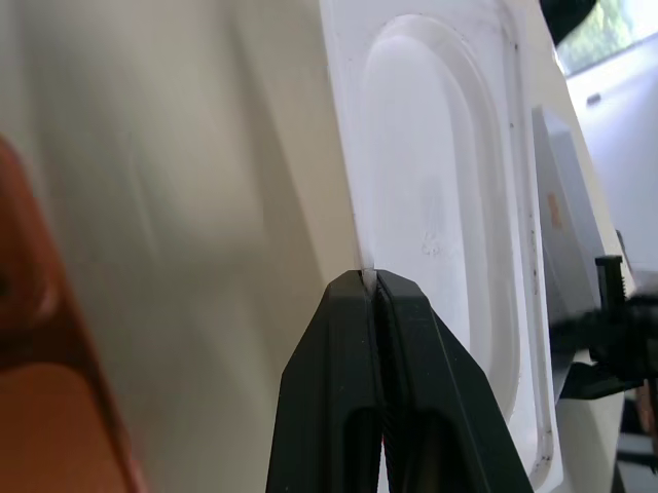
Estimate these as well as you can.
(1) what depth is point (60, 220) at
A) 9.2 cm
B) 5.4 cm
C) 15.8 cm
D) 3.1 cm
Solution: A
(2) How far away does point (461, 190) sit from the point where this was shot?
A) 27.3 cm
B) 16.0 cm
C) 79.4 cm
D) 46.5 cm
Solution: B
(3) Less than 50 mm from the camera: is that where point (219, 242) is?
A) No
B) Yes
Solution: A
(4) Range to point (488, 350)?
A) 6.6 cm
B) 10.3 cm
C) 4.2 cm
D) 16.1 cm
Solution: D
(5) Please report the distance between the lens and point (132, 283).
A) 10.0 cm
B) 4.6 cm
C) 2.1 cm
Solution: A
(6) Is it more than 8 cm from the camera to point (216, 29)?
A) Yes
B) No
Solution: A
